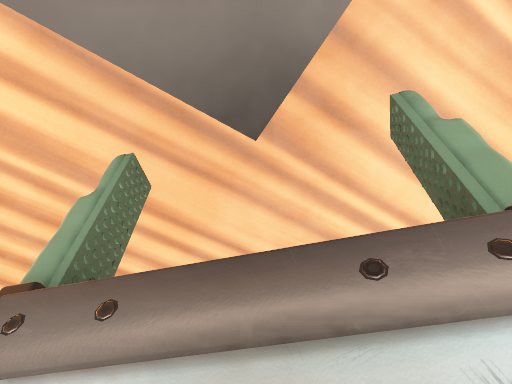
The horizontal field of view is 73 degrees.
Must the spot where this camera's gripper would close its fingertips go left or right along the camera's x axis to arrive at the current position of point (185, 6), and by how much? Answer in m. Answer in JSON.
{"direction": "left", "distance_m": 0.019}

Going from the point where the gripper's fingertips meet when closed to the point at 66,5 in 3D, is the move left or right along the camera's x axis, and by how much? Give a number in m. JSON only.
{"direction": "left", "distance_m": 0.048}

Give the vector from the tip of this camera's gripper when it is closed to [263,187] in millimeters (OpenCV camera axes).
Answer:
(4, 17, 114)

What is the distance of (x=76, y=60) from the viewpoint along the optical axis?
209 millimetres

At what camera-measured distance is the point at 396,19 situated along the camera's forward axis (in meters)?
0.194

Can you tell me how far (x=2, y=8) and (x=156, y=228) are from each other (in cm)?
17.7

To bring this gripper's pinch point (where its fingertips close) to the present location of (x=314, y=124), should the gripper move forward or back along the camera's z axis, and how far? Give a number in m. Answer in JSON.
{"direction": "forward", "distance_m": 0.082}

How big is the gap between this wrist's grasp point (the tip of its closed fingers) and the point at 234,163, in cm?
10.3

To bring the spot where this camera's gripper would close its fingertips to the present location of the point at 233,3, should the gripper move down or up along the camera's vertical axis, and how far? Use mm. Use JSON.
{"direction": "up", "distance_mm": 25}

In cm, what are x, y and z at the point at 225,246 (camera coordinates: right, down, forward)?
(-2.7, 4.8, 30.5)

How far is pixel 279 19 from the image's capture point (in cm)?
8.6

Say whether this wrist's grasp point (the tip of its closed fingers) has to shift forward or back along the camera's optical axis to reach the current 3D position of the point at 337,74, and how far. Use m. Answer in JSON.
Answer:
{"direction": "forward", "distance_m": 0.062}

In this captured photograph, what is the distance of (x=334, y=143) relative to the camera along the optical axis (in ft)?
0.793

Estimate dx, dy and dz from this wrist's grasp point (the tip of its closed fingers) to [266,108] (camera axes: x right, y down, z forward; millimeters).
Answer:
(1, -3, -52)

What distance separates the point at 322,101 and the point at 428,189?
12.7 cm

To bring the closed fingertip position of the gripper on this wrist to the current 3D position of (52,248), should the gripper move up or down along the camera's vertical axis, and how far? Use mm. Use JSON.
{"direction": "down", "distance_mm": 39}

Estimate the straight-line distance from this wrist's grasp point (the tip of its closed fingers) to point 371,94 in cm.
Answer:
10.8

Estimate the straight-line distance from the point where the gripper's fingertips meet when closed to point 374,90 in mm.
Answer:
109

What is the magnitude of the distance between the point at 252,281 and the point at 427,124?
8.5cm

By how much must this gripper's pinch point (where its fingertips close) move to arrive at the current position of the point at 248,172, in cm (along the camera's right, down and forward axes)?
(-0.7, 0.6, 10.6)
